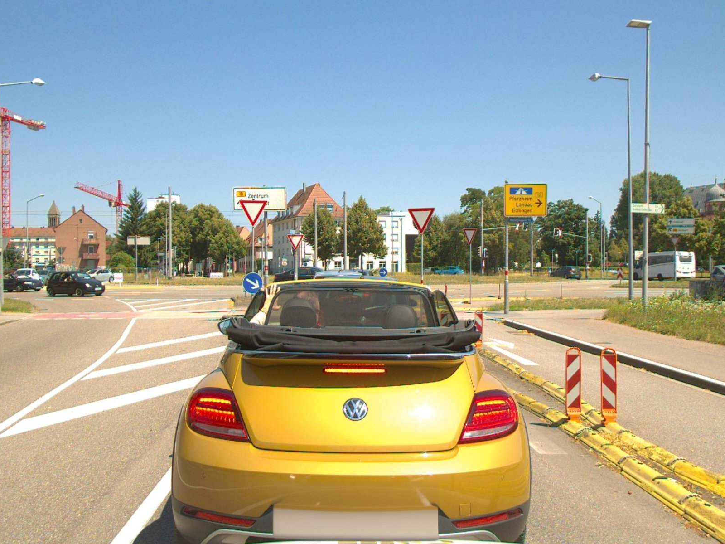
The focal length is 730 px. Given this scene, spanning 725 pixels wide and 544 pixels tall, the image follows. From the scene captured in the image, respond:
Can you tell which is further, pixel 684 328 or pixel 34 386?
pixel 684 328

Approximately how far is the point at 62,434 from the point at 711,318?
14.1 meters

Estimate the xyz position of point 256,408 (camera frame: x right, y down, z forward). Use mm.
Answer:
(-485, 592, 3342)

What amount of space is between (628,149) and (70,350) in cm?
2632

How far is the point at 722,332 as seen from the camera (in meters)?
14.6

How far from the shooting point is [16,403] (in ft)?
28.6

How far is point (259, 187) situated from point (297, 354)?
72.8ft

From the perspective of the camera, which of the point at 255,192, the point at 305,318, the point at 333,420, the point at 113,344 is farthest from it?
the point at 255,192

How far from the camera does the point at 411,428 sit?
10.6ft

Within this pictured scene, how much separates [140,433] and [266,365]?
12.6 ft

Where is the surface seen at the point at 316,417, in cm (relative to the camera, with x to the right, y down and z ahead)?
(-20, 61, 323)

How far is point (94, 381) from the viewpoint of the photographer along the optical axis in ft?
33.8

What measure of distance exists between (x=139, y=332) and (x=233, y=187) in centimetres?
773

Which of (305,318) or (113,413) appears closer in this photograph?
(305,318)

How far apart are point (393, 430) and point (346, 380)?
34 centimetres

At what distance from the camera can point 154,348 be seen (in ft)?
47.9

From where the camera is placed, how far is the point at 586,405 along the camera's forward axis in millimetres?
7514

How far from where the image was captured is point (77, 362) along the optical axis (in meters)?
12.7

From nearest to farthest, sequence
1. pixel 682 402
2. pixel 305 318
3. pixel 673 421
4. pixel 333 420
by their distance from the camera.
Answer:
pixel 333 420 < pixel 305 318 < pixel 673 421 < pixel 682 402

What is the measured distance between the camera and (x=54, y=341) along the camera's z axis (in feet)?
55.0

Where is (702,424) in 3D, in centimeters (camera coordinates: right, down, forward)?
(351, 149, 759)

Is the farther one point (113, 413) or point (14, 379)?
point (14, 379)

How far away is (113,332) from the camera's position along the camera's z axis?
61.8 ft
